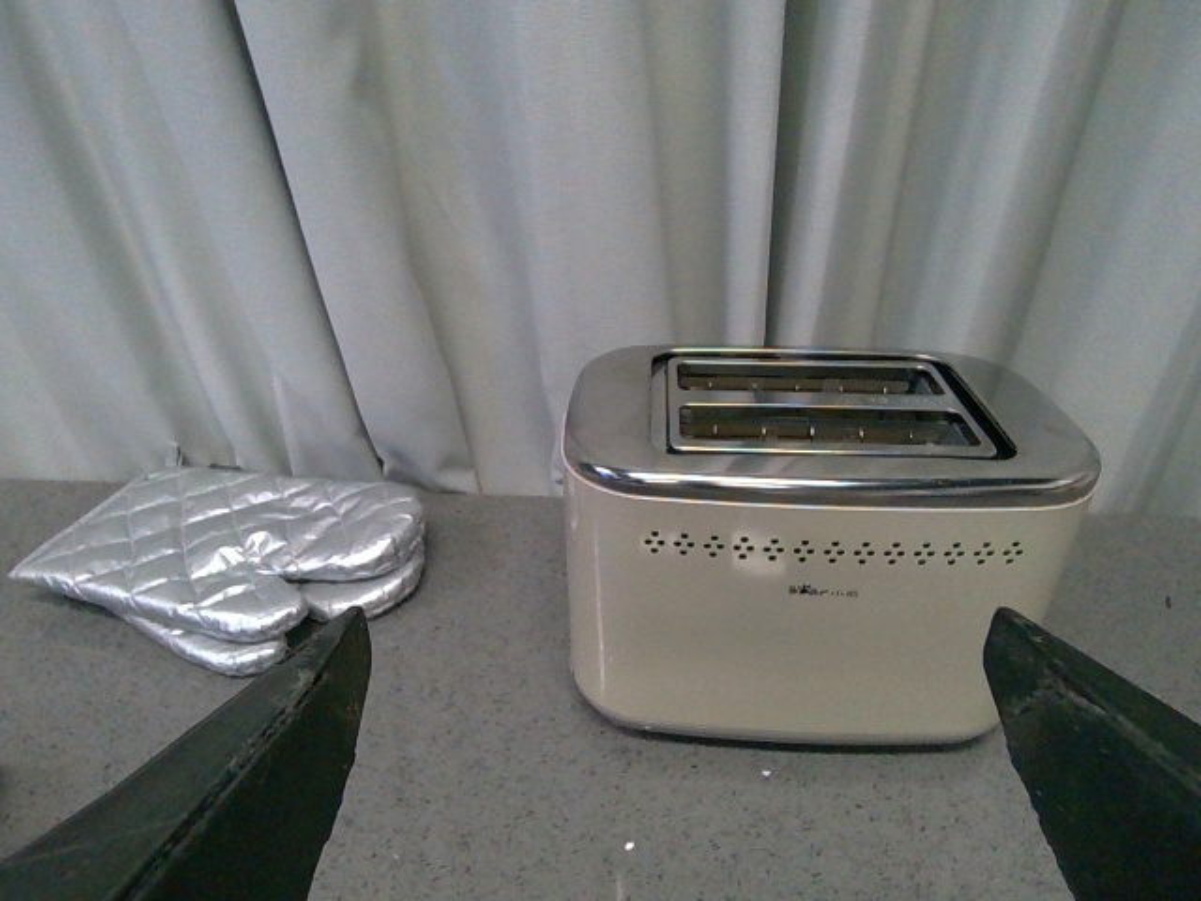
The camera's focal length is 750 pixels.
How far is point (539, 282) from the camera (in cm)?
52.4
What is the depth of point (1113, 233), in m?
0.519
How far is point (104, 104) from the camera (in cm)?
49.0
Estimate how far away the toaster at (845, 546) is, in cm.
34.0
